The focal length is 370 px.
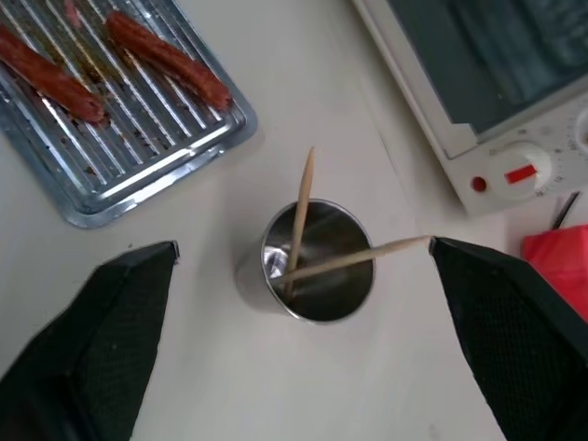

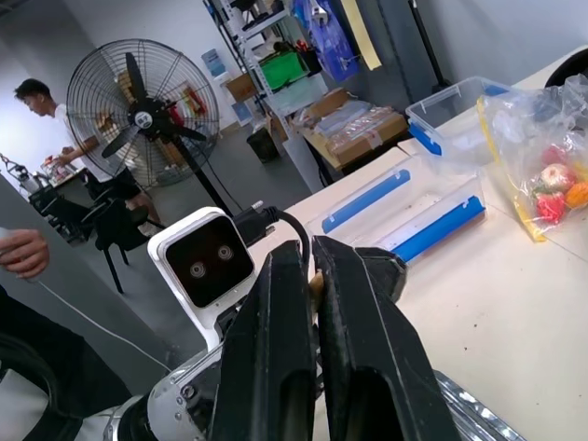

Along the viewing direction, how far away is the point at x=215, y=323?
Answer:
19 centimeters.
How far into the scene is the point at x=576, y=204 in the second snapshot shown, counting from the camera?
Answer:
38 centimeters.
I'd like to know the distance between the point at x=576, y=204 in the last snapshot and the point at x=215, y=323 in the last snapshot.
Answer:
39 centimeters.
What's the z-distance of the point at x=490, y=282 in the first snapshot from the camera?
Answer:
8 centimeters.
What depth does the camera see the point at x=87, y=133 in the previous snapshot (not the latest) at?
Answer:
24 centimeters.
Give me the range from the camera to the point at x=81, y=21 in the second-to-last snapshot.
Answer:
26 centimeters.
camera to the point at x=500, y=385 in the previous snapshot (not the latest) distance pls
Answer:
7 centimeters.
